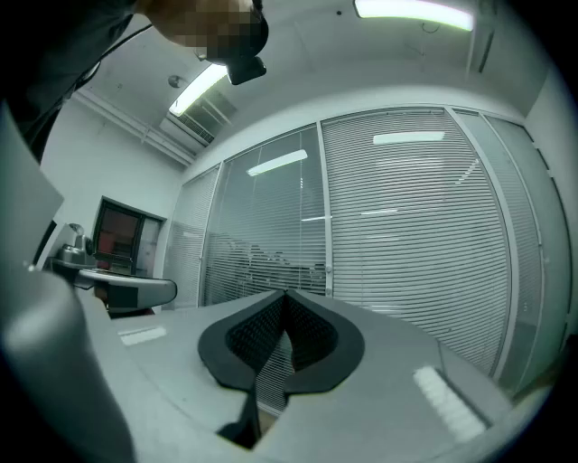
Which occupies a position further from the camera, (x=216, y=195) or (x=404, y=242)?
(x=216, y=195)

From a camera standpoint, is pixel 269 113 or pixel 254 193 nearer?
pixel 254 193

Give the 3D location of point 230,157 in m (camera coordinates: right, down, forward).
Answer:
(-0.651, -0.788, 1.348)

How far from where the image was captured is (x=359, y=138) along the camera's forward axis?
0.77 metres

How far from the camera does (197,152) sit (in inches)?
83.24

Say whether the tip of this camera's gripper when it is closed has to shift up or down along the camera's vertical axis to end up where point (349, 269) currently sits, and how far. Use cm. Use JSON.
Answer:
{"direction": "down", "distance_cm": 14.2}

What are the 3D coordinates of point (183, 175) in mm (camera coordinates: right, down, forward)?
(-1933, -968, 2041)

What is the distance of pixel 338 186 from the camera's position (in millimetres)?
753

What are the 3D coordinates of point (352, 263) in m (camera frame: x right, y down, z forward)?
(0.306, 0.169, 0.615)

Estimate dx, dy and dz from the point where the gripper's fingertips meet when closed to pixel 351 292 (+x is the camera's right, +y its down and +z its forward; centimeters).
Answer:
(30.2, 24.9, 47.3)

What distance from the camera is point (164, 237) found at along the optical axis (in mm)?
1699

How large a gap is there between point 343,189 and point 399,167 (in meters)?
0.36

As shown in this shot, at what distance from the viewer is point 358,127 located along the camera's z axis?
79.3cm

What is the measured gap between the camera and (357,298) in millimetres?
559

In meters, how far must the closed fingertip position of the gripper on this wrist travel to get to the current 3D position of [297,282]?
0.65

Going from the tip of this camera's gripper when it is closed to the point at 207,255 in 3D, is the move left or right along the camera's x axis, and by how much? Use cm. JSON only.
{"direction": "left", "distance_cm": 73.0}

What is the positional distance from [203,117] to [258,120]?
1661 millimetres

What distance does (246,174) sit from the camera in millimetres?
1158

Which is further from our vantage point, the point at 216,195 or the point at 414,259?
the point at 216,195

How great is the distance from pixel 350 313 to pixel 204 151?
270.8 centimetres

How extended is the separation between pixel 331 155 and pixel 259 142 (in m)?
0.75

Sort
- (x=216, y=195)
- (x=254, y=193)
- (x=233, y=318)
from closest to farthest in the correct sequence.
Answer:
(x=233, y=318) < (x=254, y=193) < (x=216, y=195)

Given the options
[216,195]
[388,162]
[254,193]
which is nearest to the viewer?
[388,162]

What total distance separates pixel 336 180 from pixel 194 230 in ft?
4.62

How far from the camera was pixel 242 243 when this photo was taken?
94.7cm

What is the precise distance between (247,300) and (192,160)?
2955 millimetres

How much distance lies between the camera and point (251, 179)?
1.10 meters
